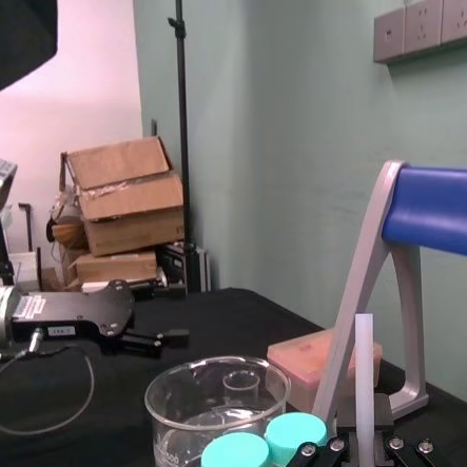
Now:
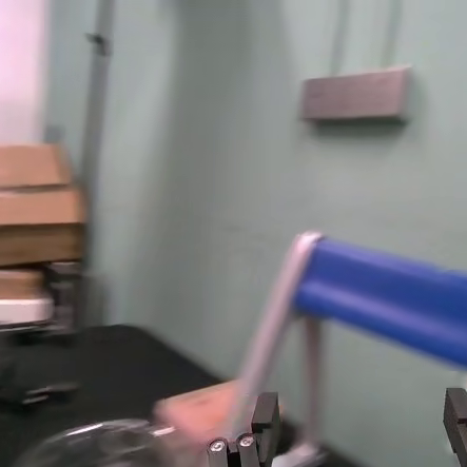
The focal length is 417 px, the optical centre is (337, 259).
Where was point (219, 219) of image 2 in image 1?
[306, 182]
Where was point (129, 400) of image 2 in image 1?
[238, 350]
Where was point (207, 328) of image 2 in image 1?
[305, 289]
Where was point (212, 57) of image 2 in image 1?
[281, 18]
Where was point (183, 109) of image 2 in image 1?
[260, 77]
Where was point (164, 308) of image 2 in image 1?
[265, 274]
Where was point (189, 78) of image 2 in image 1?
[262, 45]
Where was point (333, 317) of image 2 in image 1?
[424, 246]
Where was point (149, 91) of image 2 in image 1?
[227, 67]
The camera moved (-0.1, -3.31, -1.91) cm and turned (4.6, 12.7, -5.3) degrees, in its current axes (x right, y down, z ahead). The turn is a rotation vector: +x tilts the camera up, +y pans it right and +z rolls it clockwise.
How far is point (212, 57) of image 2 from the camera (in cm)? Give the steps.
In image 1: (281, 18)
Lens distortion: small
Corrected for the turn = (281, 18) rotated by (-4.6, -12.7, 5.3) degrees = (209, 42)
Disparity in y = 42 - 57 = -15 px
Pixels from centre = 42 - 259 = -217 px
Depth = (focal length × move down - pixels from centre × move ahead) / disparity = (417 × (-3.31) - (-217) × (-1.91)) / (-15) = (-1380.27 - 414.47) / (-15) = -1794.74 / (-15) = 119.6 cm
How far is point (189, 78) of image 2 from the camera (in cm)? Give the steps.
In image 1: (262, 45)
Lens distortion: small
Corrected for the turn = (262, 45) rotated by (-4.6, -12.7, 5.3) degrees = (186, 64)
Disparity in y = 64 - 78 = -14 px
Pixels from centre = 64 - 259 = -195 px
Depth = (focal length × move down - pixels from centre × move ahead) / disparity = (417 × (-3.31) - (-195) × (-1.91)) / (-14) = (-1380.27 - 372.45) / (-14) = -1752.72 / (-14) = 125.2 cm
